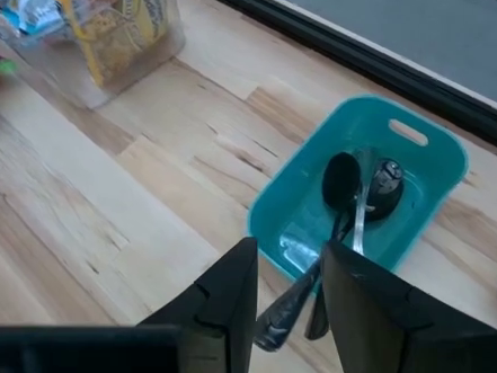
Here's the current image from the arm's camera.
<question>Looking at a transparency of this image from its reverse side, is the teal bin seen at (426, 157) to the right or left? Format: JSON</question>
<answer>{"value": "left"}</answer>
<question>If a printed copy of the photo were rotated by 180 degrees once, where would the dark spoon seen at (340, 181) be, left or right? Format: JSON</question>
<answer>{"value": "left"}</answer>
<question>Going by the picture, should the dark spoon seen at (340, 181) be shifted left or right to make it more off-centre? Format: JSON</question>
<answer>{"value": "right"}</answer>
